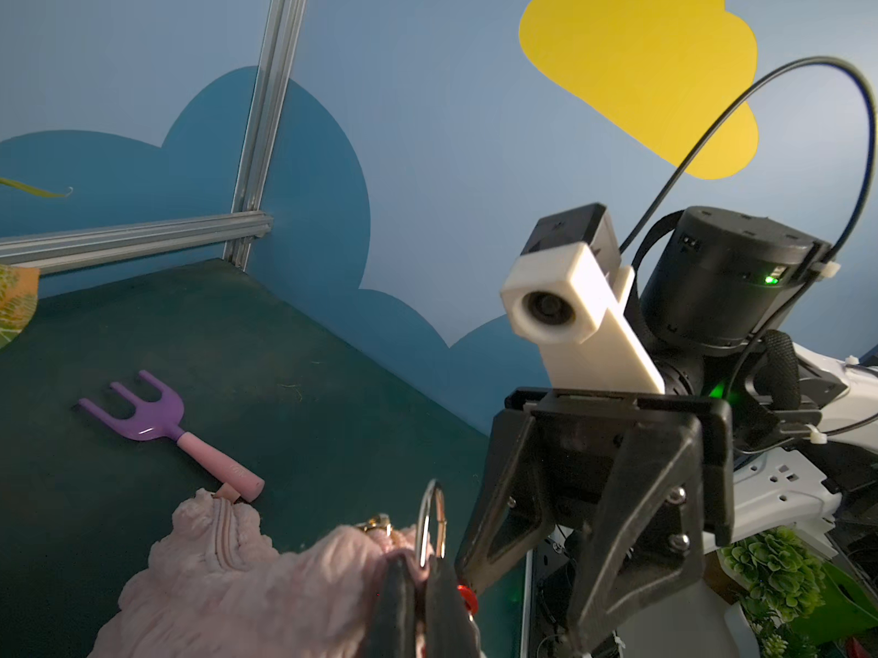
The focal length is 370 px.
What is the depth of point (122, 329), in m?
0.47
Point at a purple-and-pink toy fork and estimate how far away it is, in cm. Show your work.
Pixel: (156, 419)
Endpoints: (110, 386), (259, 493)
Size in the image = sqrt((259 - 110)^2 + (493 - 386)^2) = 183 px
Real size ≈ 19.8 cm
Depth = focal length * real size / size in the image = 370 * 19.8 / 183 = 40.0 cm
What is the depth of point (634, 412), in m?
0.16
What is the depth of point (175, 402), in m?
0.41
